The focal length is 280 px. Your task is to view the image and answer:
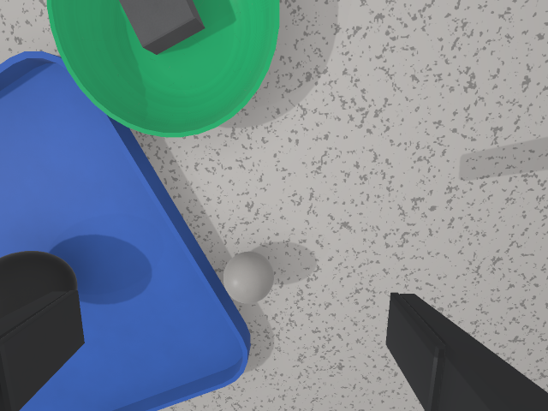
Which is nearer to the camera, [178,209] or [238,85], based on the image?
[238,85]

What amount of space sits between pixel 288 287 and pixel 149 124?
0.550ft

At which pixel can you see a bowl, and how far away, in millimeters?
[174, 75], 203 millimeters

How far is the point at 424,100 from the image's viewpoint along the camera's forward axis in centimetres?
20.1

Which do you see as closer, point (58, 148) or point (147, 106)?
point (147, 106)

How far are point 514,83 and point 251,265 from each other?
0.728 ft

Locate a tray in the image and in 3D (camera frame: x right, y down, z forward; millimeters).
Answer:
[110, 251], at (-141, 40, 245)

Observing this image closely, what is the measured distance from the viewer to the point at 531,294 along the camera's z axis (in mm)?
234

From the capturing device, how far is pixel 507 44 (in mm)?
188

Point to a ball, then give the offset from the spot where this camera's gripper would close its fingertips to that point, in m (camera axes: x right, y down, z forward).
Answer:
(248,277), offset (-0.007, 0.019, 0.121)

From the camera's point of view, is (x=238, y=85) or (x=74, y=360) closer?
(x=238, y=85)

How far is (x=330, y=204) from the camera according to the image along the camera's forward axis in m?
0.225

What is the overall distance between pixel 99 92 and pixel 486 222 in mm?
296

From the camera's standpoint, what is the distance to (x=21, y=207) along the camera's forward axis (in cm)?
24.0

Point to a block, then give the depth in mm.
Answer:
(162, 21), 175 mm

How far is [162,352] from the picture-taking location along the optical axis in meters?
0.271

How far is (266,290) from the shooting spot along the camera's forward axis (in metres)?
0.213

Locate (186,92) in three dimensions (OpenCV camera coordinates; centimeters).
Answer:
(-6.3, -8.2, 20.5)

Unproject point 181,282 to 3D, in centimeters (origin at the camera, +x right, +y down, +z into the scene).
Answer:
(-8.1, 6.8, 24.9)

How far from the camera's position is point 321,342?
26.0 centimetres

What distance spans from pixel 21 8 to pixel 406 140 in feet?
0.955
